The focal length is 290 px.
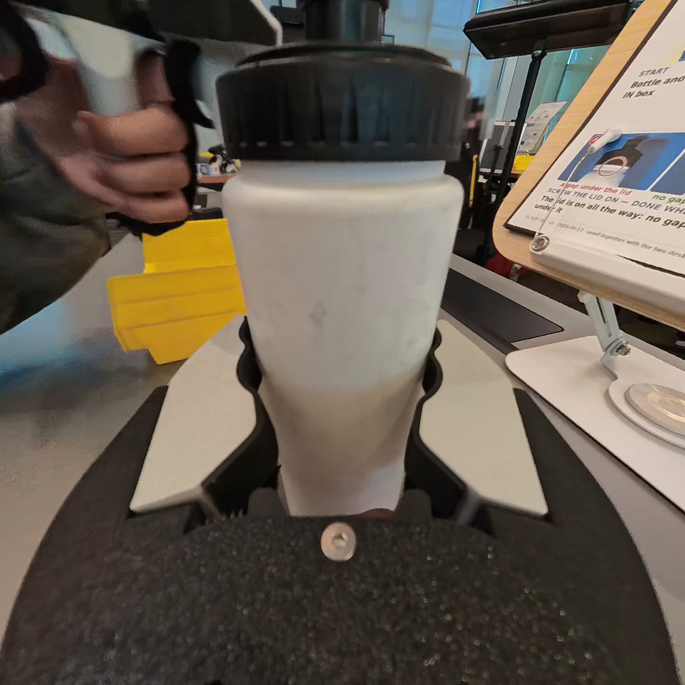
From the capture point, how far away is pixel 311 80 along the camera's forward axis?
5.4cm

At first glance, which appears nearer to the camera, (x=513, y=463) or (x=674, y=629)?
(x=513, y=463)

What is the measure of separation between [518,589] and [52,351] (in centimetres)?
45.1

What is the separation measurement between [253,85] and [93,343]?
1.299ft

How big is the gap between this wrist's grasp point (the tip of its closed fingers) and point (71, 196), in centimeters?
21.7

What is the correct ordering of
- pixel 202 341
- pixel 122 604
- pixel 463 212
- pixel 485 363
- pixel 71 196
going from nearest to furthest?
pixel 122 604 < pixel 485 363 < pixel 71 196 < pixel 202 341 < pixel 463 212

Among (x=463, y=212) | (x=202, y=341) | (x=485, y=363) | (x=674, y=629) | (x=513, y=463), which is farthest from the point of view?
(x=463, y=212)

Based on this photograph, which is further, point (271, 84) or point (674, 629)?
point (674, 629)

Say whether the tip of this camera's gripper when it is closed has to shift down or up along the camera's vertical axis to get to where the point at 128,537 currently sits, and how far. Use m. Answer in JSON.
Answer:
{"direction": "down", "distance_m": 0.046}

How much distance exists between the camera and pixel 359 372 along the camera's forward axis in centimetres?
8.8

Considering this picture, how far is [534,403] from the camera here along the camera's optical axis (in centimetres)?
8.2

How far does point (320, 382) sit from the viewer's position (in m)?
0.091

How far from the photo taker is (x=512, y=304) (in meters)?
0.430

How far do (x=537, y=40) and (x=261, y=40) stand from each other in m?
0.987

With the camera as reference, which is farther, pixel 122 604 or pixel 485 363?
pixel 485 363

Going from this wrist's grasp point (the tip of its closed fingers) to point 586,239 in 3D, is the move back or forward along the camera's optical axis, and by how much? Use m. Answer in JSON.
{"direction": "forward", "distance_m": 0.058}

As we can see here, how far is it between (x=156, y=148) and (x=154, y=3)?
0.193 ft

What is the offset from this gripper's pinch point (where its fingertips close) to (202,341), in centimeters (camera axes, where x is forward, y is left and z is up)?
(16.1, 14.7, -1.0)

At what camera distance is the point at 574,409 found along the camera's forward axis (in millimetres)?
251

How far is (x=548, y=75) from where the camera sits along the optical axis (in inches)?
173.17

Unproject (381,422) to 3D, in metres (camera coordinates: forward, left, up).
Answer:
(0.102, -0.014, -0.029)

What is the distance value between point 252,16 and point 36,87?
112mm

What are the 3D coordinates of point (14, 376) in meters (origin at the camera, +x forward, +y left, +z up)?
(0.287, 0.327, -0.034)

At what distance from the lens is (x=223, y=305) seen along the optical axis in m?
0.289

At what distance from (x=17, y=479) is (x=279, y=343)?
253 millimetres

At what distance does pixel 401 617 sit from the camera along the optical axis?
41 millimetres

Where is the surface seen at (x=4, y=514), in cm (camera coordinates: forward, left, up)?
(17.9, 21.1, -10.8)
